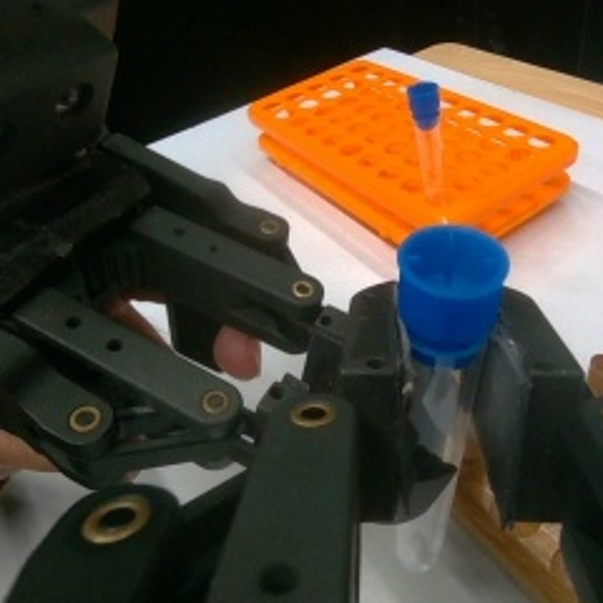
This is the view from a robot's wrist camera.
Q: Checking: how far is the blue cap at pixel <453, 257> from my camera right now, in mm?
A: The camera is 70 mm from the blue cap at pixel <453, 257>.
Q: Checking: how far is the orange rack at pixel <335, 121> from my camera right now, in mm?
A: The camera is 416 mm from the orange rack at pixel <335, 121>.
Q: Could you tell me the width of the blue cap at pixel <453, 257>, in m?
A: About 0.013 m, judging by the image.
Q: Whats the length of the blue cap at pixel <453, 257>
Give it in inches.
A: I'd put the blue cap at pixel <453, 257> at 0.7 in.
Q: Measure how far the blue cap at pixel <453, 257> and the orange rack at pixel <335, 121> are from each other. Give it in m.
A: Somewhere around 0.373 m.
